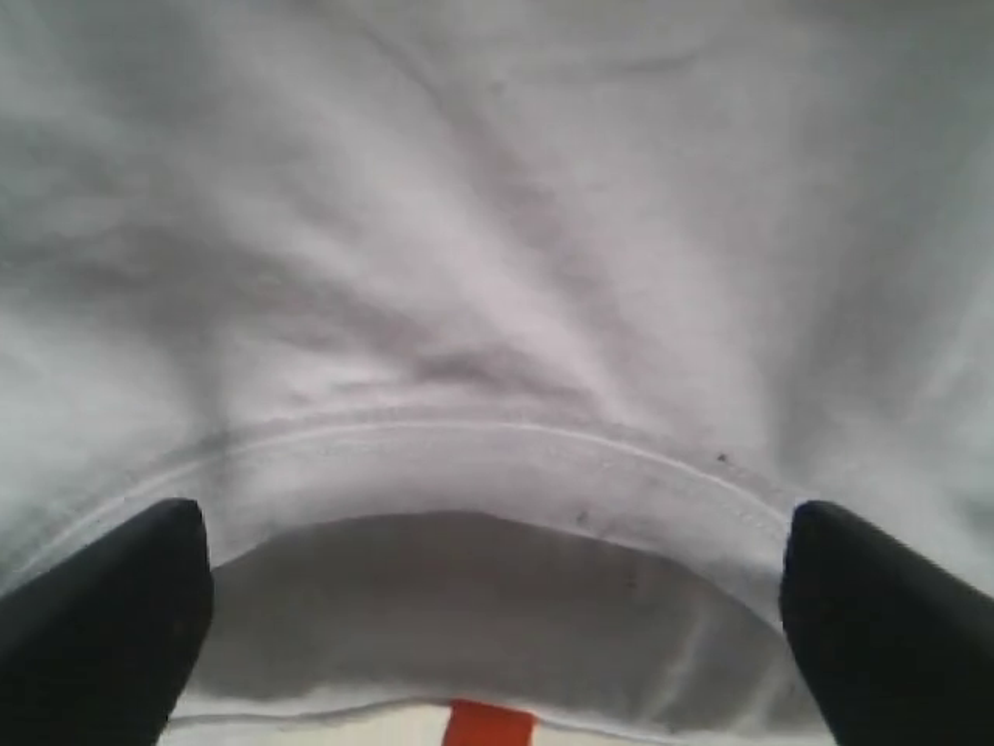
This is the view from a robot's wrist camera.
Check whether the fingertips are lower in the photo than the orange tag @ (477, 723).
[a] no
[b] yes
[a] no
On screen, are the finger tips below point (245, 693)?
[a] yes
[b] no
[b] no
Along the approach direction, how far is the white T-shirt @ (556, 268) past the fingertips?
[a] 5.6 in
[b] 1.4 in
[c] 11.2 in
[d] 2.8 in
[b] 1.4 in
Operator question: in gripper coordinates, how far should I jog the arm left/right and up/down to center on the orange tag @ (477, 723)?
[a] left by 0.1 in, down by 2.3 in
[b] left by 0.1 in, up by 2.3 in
[a] left by 0.1 in, down by 2.3 in
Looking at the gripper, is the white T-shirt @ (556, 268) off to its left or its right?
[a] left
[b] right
[b] right
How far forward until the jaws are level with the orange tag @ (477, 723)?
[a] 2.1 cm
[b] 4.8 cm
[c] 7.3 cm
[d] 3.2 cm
[a] 2.1 cm
